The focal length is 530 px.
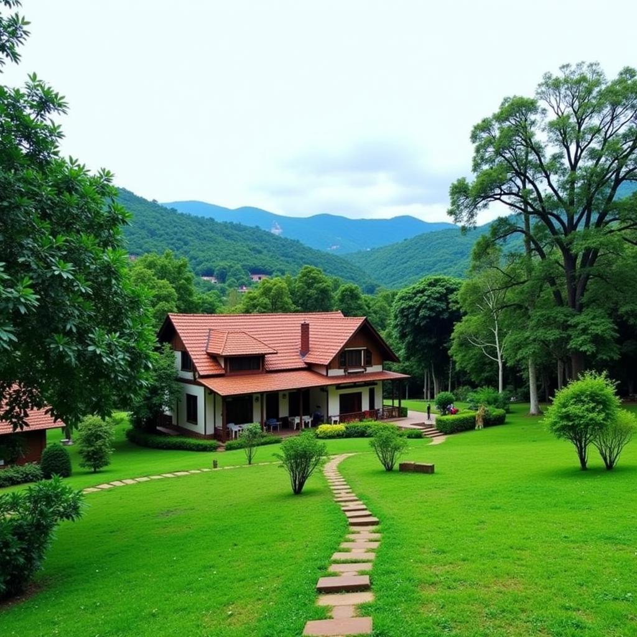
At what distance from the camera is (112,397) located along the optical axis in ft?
32.9

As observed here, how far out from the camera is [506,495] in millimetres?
10891

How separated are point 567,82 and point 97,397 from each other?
27.0m

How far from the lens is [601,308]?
87.7ft

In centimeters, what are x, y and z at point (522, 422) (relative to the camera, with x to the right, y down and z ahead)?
(1076, 548, 2770)

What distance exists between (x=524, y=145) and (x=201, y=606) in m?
27.0

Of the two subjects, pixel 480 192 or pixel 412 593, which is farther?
pixel 480 192

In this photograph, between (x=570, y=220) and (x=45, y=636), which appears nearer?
(x=45, y=636)

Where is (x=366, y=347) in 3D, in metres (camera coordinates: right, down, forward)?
(2.94, 1.77, 32.12)

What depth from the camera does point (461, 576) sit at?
642 centimetres

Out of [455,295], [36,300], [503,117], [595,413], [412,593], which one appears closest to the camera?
[412,593]

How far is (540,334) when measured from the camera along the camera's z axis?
86.8 feet

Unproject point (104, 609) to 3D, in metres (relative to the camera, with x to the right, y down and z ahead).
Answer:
(-2.74, 3.73, 6.73)

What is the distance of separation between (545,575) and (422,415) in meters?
27.0

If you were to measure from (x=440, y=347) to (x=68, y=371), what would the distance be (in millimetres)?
39623

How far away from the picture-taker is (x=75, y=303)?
26.0 feet

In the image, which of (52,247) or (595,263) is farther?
(595,263)

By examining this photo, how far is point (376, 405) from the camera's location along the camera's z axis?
32406 millimetres

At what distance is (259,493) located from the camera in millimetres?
13273

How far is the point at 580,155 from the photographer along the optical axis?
27250 mm

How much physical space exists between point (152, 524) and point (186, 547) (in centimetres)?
246

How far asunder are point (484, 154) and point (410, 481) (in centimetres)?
2046

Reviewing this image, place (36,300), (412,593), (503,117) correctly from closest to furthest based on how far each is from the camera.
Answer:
(412,593), (36,300), (503,117)
